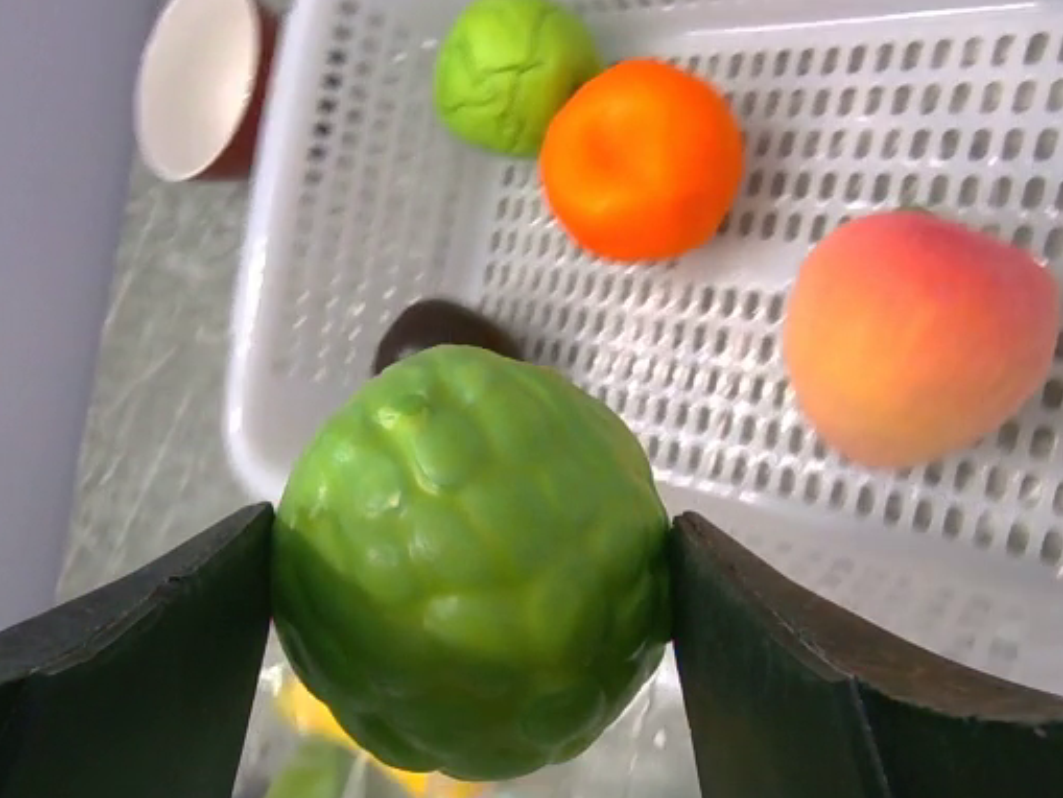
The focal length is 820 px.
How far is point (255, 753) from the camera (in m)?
0.494
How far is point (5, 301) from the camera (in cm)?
61.1
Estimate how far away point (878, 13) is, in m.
0.297
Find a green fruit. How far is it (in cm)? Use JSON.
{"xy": [473, 558], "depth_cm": 11.8}
